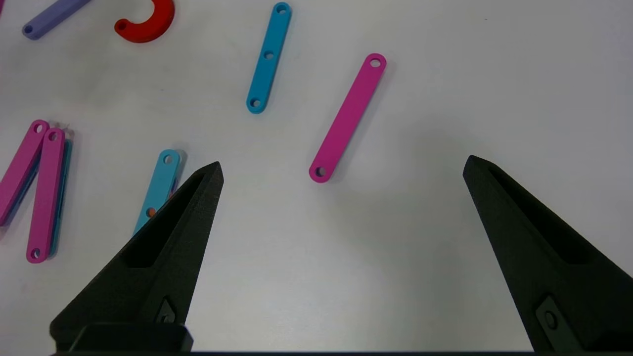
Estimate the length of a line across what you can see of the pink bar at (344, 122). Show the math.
True size ≈ 13.0 cm
Endpoints: (315, 181), (380, 54)
Apparent size = √((380 - 315)² + (181 - 54)²) = 143 px
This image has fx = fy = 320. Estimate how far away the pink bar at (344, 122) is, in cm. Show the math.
Distance = focal length · true size / apparent size = 320 · 13.0 / 143 = 29.1 cm
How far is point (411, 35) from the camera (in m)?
0.305
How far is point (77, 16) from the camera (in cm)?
35.4
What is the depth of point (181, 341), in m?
0.062
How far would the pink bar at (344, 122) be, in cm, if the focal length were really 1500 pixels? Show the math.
Distance = focal length · true size / apparent size = 1500 · 13.0 / 143 = 136.4 cm
